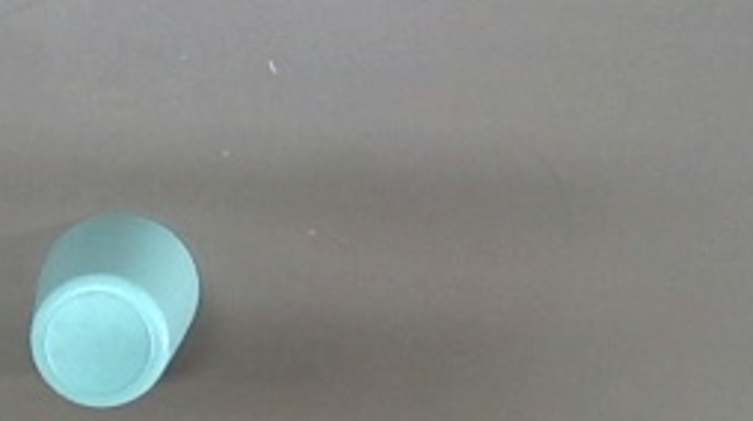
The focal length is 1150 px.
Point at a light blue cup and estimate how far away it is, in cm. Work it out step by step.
Location: (117, 294)
Endpoints: (44, 276), (179, 343)
Span in the image = √((179 - 44)² + (343 - 276)²) = 151 px
Physical span ≈ 6.2 cm
Depth = focal length × physical span / span in the image = 1150 × 6.2 / 151 = 47.2 cm
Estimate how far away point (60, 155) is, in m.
0.539
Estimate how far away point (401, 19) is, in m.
0.529
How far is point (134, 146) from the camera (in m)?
0.538
